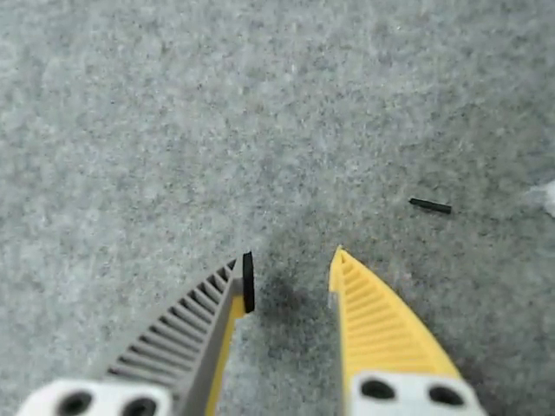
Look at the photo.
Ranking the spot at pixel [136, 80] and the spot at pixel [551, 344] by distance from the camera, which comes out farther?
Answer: The spot at pixel [136, 80]
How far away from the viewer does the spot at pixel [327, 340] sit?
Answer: 129 millimeters
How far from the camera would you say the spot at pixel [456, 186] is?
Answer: 129 millimeters
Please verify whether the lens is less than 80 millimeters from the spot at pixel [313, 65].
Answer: No
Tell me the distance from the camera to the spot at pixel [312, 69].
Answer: 139 millimeters
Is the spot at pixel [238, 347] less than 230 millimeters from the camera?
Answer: Yes
